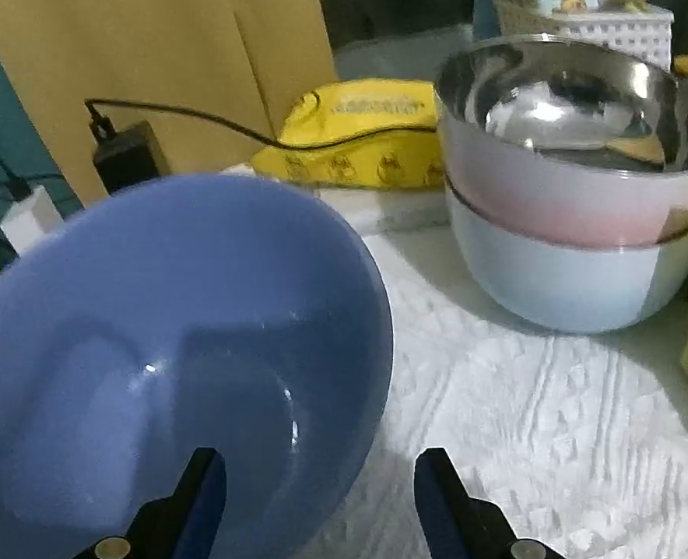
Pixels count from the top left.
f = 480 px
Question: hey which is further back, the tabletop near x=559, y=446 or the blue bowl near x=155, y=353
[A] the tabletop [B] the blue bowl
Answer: B

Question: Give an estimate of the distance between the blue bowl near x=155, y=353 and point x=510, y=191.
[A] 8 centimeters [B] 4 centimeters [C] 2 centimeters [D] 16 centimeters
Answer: D

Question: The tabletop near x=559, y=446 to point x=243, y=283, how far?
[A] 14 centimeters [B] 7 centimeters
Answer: A

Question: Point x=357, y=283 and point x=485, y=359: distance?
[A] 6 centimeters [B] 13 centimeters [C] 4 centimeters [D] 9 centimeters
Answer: D

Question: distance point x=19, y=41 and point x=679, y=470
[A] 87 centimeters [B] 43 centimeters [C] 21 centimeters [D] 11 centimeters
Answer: B

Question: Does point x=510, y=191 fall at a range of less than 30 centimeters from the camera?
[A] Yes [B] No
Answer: A

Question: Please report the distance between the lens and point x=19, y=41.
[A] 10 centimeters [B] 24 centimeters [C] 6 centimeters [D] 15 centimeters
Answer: B

